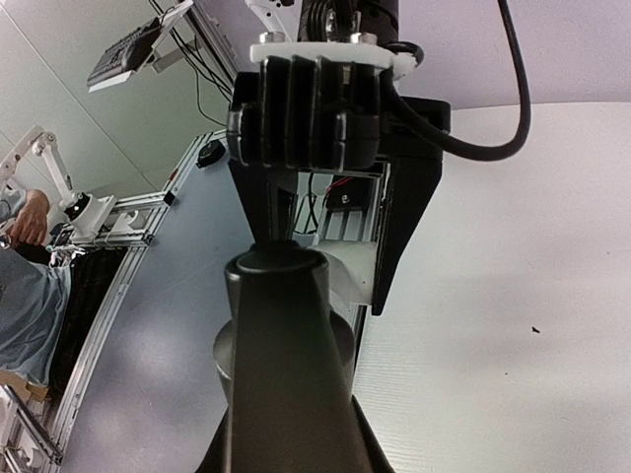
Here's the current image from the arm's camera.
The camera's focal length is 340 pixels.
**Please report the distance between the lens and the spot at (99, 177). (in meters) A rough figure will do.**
1.82 meters.

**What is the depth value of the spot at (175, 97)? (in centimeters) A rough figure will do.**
124 centimeters.

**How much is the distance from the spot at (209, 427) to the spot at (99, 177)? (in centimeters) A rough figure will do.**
194 centimeters.

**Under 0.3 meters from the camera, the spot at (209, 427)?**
Nope.

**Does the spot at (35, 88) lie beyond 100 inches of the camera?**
Nope.

